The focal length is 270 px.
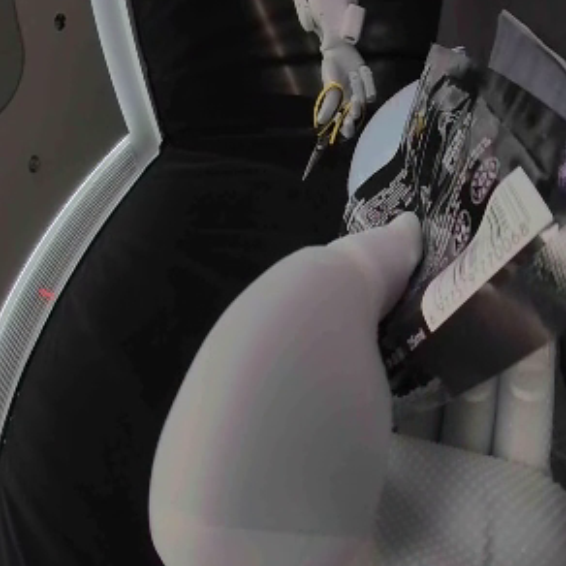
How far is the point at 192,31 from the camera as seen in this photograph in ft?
3.824

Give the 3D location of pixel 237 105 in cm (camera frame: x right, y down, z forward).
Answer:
(-28.6, -79.5, 138.9)

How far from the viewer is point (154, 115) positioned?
146.2cm

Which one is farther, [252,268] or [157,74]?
[157,74]

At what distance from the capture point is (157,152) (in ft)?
5.190

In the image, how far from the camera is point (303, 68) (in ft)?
3.841

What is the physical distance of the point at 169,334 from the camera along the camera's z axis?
0.886 metres

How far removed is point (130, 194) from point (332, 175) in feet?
3.710

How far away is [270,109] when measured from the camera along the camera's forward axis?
53.60 inches

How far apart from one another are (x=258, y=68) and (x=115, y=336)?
118.6 centimetres

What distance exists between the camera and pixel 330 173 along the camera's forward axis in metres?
1.202

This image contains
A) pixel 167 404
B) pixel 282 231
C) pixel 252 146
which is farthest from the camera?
pixel 252 146

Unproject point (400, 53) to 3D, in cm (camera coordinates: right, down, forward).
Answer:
(45.0, -79.6, 88.7)

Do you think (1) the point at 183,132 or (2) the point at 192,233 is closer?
(2) the point at 192,233

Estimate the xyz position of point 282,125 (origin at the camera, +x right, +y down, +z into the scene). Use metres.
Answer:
(-0.029, -0.707, 1.401)

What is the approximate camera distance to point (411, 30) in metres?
0.799

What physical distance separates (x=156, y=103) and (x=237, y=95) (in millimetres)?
551

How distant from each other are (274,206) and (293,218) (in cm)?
11.1

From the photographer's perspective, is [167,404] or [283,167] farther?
[283,167]

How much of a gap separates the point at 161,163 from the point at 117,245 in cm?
54.0

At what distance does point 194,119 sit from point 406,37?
1.222 meters

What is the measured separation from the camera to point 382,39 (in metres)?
0.882

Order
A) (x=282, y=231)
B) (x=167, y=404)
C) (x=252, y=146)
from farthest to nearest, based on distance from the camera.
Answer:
(x=252, y=146) → (x=282, y=231) → (x=167, y=404)
